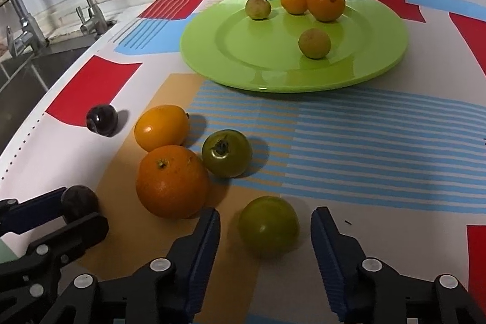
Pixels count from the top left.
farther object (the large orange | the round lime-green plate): round lime-green plate
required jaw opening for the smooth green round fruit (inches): 1.1
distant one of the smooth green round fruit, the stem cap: stem cap
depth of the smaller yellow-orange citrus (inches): 6.1
